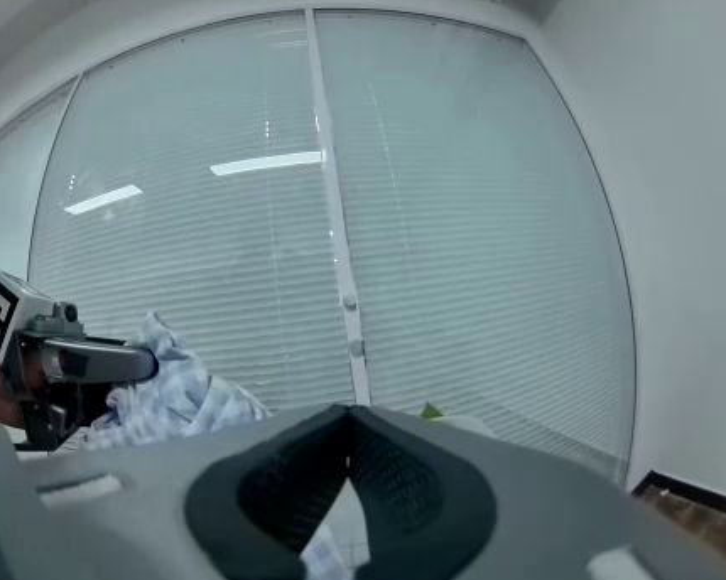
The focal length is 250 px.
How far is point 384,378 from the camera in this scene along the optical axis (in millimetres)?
607

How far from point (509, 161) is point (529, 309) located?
1.618 ft

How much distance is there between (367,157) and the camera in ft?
2.192

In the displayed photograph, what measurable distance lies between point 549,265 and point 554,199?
0.251 m

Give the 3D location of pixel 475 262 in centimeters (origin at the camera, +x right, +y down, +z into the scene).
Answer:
(31.4, -7.6, 67.9)

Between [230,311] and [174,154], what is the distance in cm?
51.8

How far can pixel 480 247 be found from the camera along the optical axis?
686mm

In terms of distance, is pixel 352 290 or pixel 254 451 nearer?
pixel 254 451

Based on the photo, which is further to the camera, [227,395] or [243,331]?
[243,331]

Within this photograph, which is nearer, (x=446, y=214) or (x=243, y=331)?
(x=243, y=331)

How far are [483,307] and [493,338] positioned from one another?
3.53 inches

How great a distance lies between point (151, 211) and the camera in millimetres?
569

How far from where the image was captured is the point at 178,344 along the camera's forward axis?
0.617 feet

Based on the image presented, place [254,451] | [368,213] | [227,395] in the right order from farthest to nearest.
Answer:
[368,213], [227,395], [254,451]

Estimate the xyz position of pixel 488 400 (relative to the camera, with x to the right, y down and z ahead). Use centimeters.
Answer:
(34.7, 30.6, 63.9)

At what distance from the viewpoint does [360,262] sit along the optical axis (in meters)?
0.633

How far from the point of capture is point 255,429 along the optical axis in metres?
0.083

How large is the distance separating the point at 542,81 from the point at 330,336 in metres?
1.444

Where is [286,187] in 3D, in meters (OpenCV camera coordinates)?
(-0.204, -0.272, 0.629)

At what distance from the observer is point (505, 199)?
2.355 feet

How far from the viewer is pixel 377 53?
722mm

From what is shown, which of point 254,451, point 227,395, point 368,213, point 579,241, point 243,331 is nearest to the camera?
point 254,451

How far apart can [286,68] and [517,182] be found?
2.852 ft
